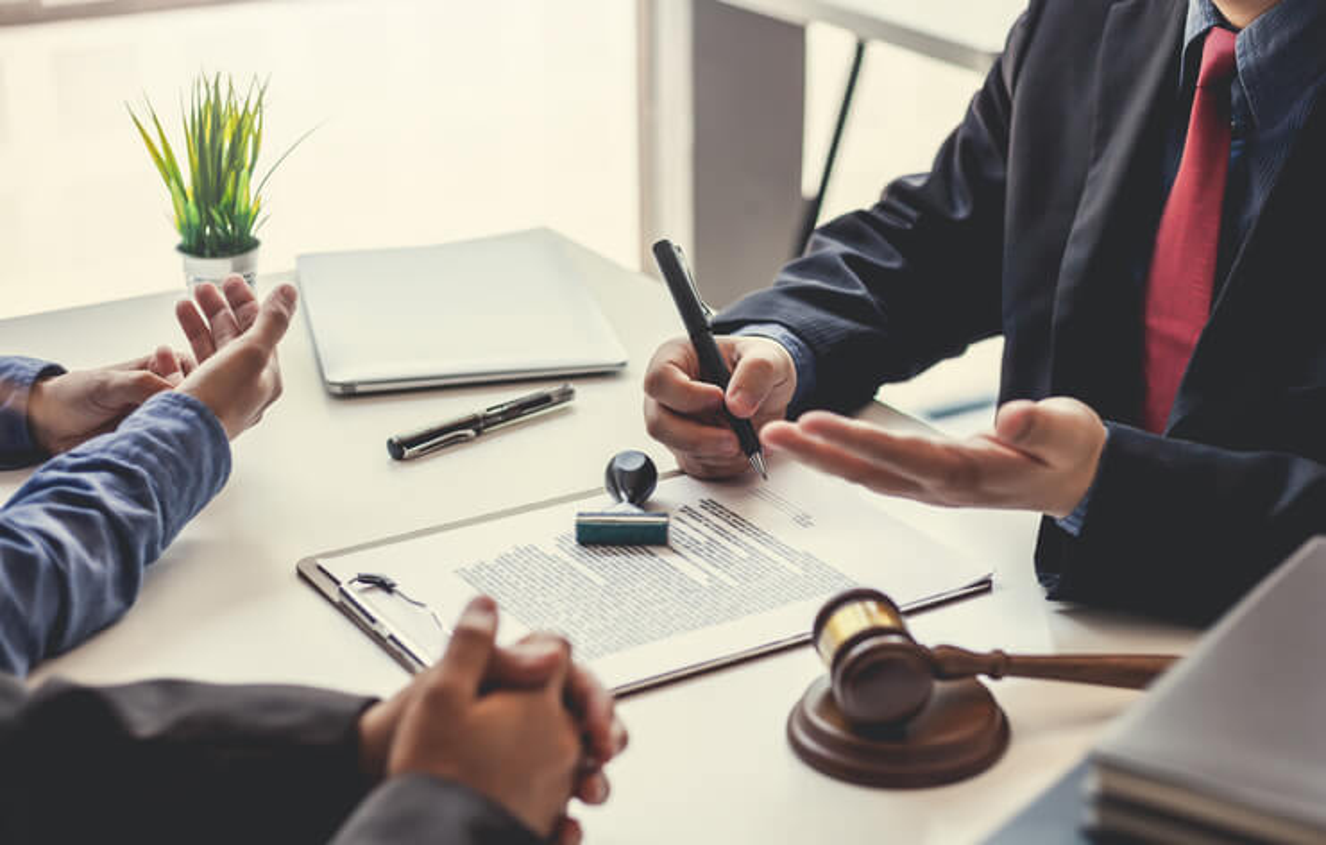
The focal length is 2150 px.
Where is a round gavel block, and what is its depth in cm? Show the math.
Position in the image: (906, 743)
Opposite edges: (791, 742), (1008, 734)
Apparent size = √((1008 − 791)² + (742 − 734)²) = 217 px
Physical size ≈ 9.5 cm
Depth = focal length × physical size ÷ apparent size = 2150 × 9.5 ÷ 217 = 94.1 cm
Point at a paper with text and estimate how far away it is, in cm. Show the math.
Position in the image: (679, 586)
Opposite edges: (335, 575), (985, 570)
Apparent size = √((985 − 335)² + (575 − 570)²) = 650 px
Physical size ≈ 32.9 cm
Depth = focal length × physical size ÷ apparent size = 2150 × 32.9 ÷ 650 = 108.8 cm
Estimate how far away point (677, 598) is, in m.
1.058
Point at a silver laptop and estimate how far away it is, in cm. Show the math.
Position in the image: (457, 312)
Opposite edges: (306, 315), (600, 312)
Apparent size = √((600 − 306)² + (315 − 312)²) = 294 px
Physical size ≈ 19.7 cm
Depth = focal length × physical size ÷ apparent size = 2150 × 19.7 ÷ 294 = 144.1 cm
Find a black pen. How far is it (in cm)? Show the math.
Position in the image: (705, 342)
Opposite edges: (661, 240), (766, 480)
Apparent size = √((766 − 661)² + (480 − 240)²) = 262 px
Physical size ≈ 15.3 cm
Depth = focal length × physical size ÷ apparent size = 2150 × 15.3 ÷ 262 = 125.6 cm
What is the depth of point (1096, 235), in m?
1.241
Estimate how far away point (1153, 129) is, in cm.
124.0
